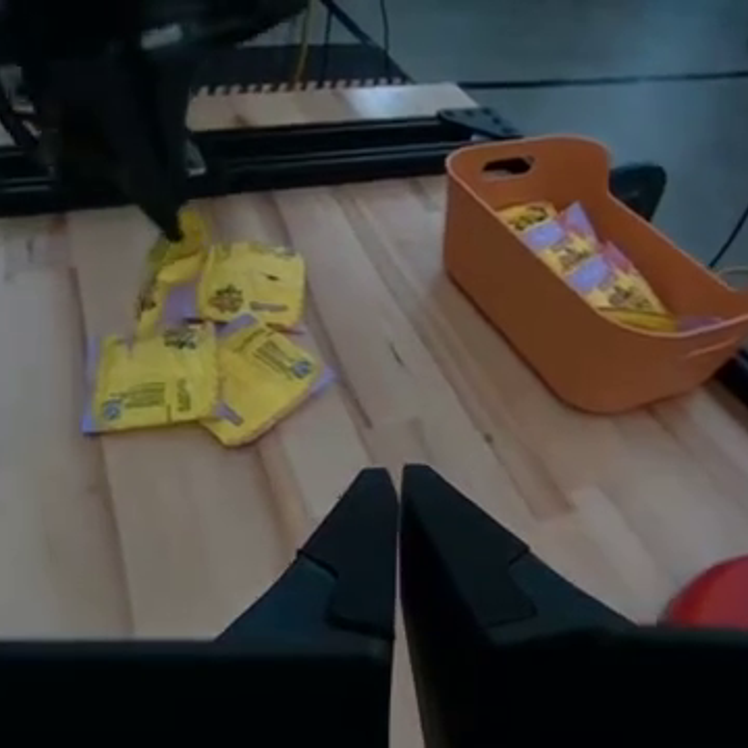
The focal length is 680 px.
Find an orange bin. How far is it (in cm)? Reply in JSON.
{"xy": [613, 366], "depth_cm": 36.8}
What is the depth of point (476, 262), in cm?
44.5
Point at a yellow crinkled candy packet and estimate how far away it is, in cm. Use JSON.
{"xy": [273, 372], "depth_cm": 39.2}
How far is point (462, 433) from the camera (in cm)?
38.8
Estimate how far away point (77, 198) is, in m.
0.506
